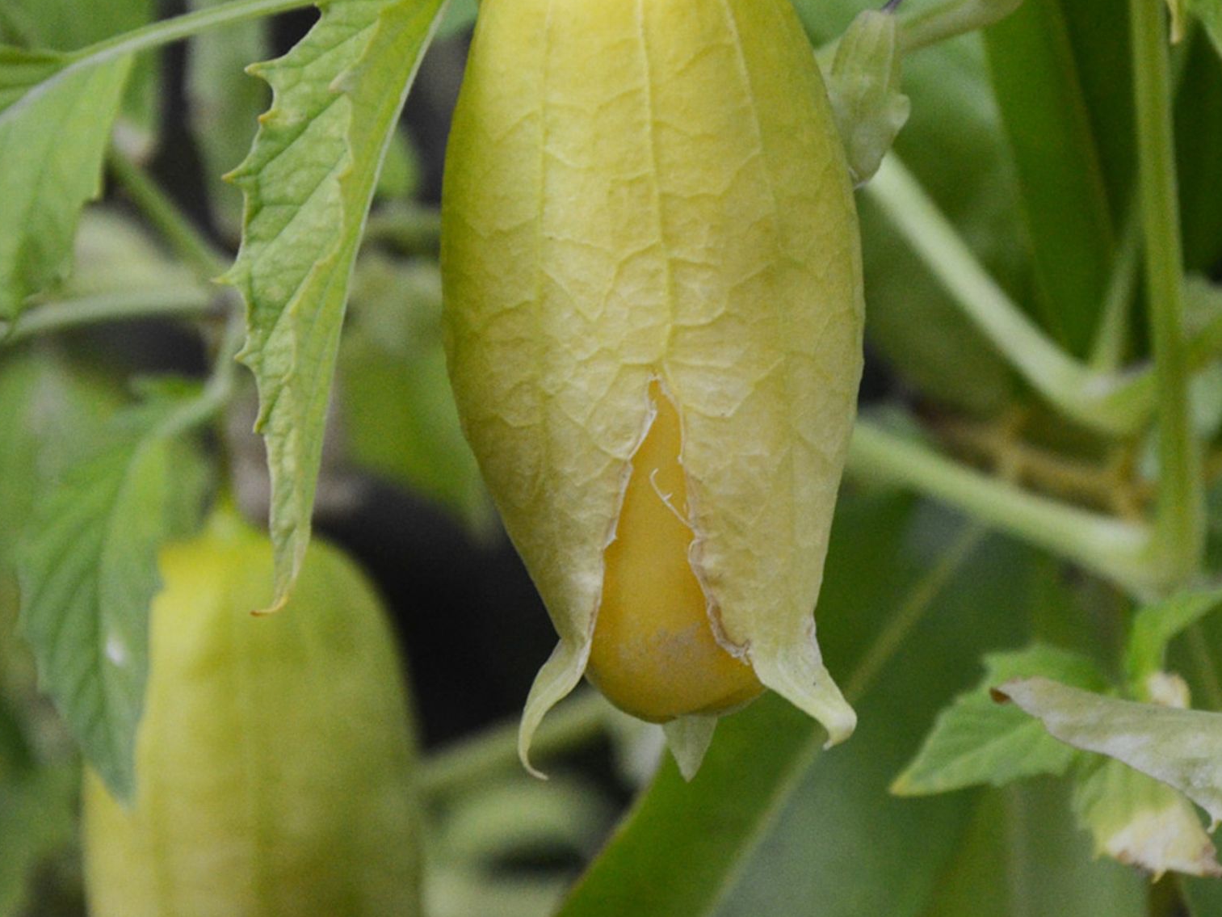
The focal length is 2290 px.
For the green flower bud at (868, 90), the width is 0.5 centimetres.
The longest side of the green flower bud at (868, 90) is approximately 1.2 centimetres.
The camera depth at the yellow papery husk at (657, 277) is 14.2 centimetres.
From the lens, the green flower bud at (868, 90) is about 15.3 centimetres away.
